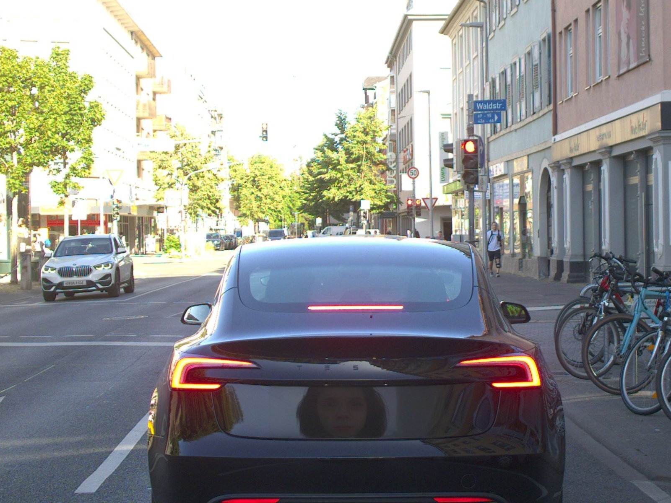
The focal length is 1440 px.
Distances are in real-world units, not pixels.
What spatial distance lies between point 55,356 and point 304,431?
12.0 m

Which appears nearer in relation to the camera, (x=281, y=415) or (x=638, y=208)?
(x=281, y=415)

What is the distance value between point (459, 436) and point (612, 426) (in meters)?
5.42

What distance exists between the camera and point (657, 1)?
28606mm

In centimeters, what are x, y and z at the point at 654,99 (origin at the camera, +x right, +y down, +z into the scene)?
(647, -305, 2905)

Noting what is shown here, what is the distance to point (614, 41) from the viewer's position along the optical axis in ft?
111

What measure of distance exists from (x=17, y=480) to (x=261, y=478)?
352 centimetres

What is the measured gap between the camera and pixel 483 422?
19.0 feet

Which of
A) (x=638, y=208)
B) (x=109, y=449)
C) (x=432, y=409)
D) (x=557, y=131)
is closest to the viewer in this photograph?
(x=432, y=409)

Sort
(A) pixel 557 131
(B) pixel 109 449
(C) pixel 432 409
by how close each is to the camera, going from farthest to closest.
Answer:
1. (A) pixel 557 131
2. (B) pixel 109 449
3. (C) pixel 432 409

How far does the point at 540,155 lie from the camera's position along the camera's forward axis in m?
44.8

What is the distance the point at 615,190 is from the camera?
32554mm

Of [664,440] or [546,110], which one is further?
[546,110]

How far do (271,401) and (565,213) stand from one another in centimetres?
3411

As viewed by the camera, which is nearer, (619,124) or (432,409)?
(432,409)

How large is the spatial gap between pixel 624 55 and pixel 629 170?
2.60 meters

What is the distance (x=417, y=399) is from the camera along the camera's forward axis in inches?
222

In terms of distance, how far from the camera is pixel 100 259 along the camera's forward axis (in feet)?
114

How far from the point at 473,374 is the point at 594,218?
105ft

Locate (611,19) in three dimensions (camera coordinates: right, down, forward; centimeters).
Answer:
(656, -549, 3404)

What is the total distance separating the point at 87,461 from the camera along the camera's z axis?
945 cm

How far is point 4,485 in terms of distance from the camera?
862cm

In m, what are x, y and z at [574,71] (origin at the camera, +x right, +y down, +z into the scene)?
(6.48, -4.85, 38.83)
